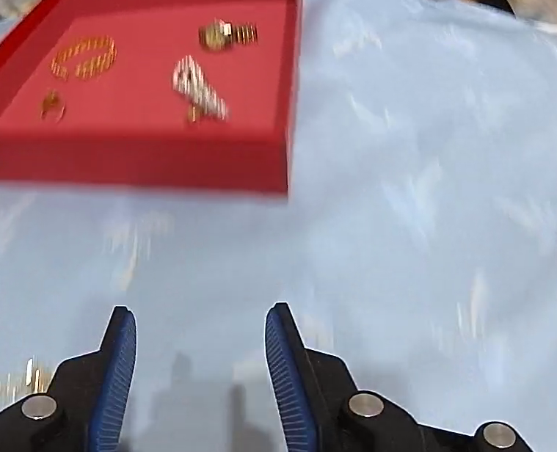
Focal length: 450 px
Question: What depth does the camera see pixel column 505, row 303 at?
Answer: approximately 8.0 inches

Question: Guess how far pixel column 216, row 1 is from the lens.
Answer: approximately 15.4 inches

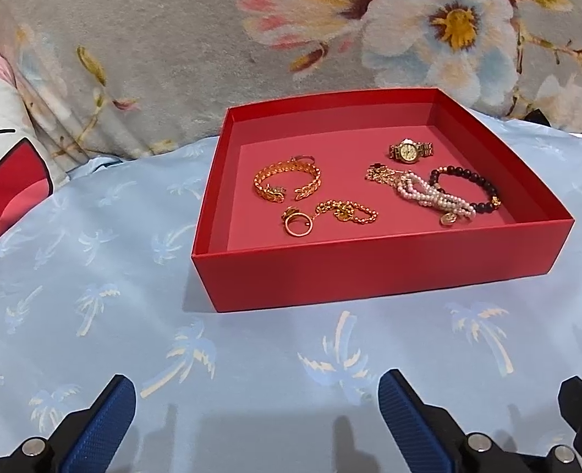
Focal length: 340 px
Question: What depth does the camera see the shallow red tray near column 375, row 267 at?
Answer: approximately 7.1 inches

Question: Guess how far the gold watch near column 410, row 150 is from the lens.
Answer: approximately 12.1 inches

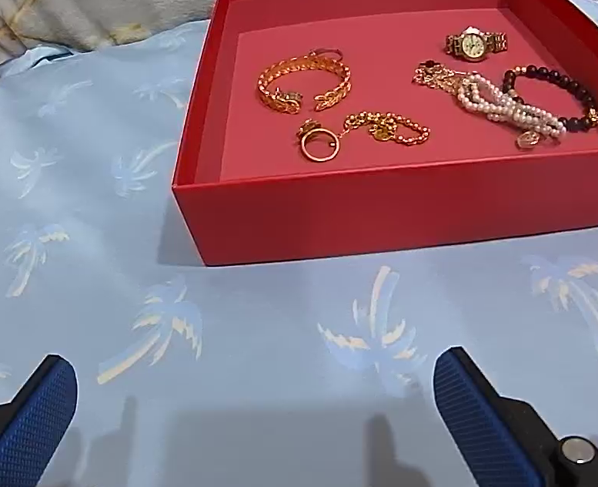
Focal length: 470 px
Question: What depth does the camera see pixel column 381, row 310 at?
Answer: approximately 7.1 inches

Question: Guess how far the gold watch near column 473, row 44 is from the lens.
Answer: approximately 11.4 inches

